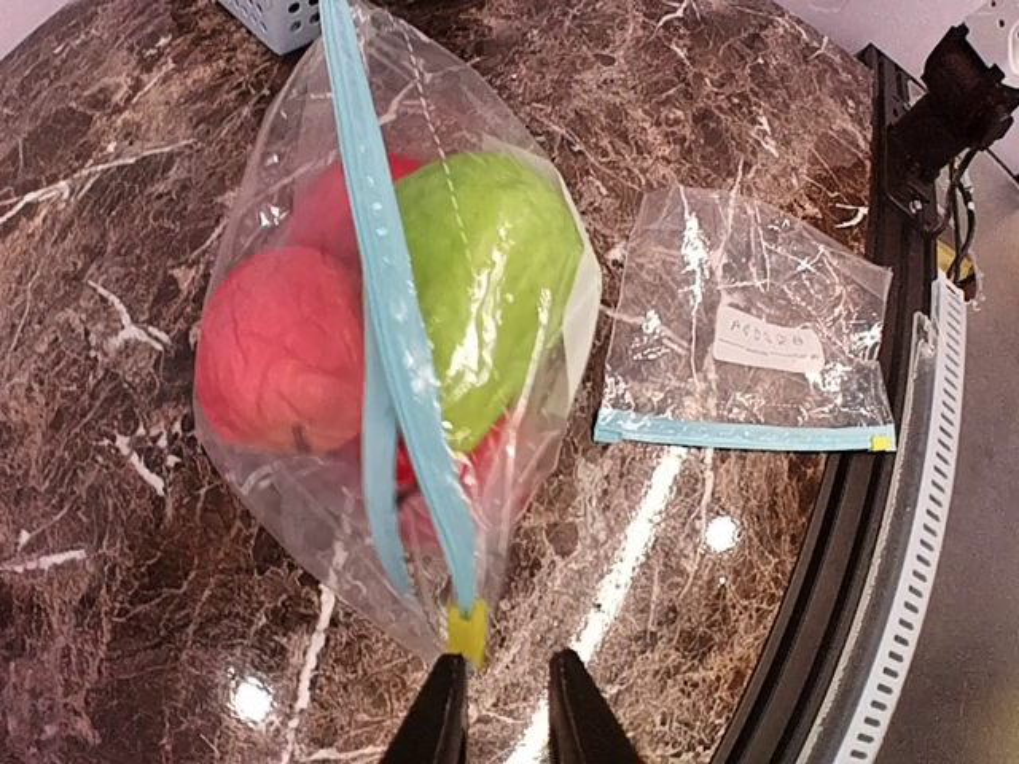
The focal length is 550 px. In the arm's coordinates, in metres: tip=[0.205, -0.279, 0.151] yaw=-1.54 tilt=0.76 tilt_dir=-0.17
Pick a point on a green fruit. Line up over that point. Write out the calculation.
Green fruit: pixel (494, 237)
Spot straight below the gripper: (446, 611)
Gap right in the picture ~ 0.001 m
Gap up in the picture ~ 0.102 m
Picture right, in the arm's axes = (cos(yaw), sin(yaw)) = (cos(-1.54), sin(-1.54)) = (0.031, -1.000)
Picture up, in the arm's axes = (-sin(yaw), cos(yaw)) = (1.000, 0.031)
Move = gap right * picture right + gap up * picture up = 0.001 * (0.031, -1.000) + 0.102 * (1.000, 0.031) = (0.102, 0.002) m
Goal = tip + move = (0.205, -0.279) + (0.102, 0.002) = (0.307, -0.277) m
Length of the move = sqrt(0.102**2 + 0.002**2) = 0.102 m
Lined up before moving (within 0.02 m)? 0.102 >= 0.02, so no
